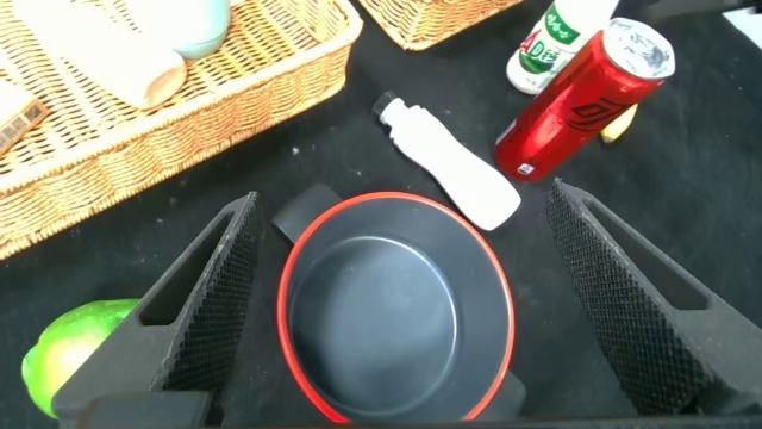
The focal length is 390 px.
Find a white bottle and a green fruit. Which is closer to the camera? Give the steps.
White bottle: at (485, 197), depth: about 31.7 cm
Green fruit: at (77, 331), depth: about 19.0 cm
Compare the depths: 19.0 < 31.7
Closer: green fruit
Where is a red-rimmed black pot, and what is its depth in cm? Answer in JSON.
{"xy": [398, 325], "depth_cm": 29.0}
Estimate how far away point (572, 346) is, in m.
0.32
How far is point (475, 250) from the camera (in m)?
0.26
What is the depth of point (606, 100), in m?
0.26
